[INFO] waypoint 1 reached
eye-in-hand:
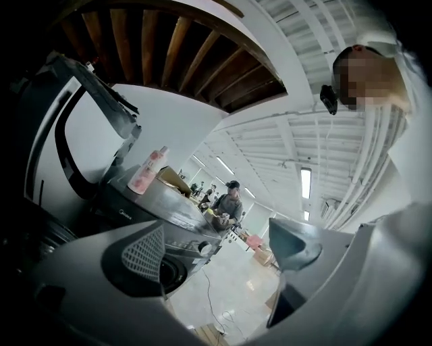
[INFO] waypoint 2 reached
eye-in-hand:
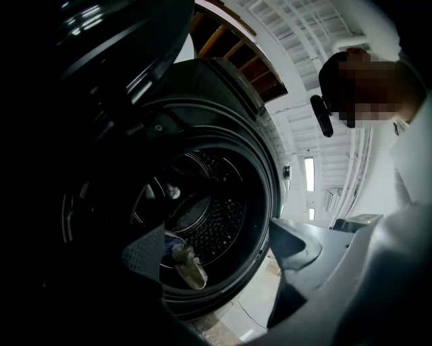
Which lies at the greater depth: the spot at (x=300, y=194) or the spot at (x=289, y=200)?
The spot at (x=289, y=200)
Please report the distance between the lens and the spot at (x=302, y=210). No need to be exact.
Approximately 130 inches
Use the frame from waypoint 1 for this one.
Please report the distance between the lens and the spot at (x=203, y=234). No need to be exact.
Approximately 17 inches
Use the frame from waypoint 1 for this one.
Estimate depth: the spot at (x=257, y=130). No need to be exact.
Approximately 76 inches
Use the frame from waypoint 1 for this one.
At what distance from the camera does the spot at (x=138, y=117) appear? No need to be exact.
Approximately 46 inches
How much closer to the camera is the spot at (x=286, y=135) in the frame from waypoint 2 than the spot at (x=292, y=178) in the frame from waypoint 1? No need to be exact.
29 inches
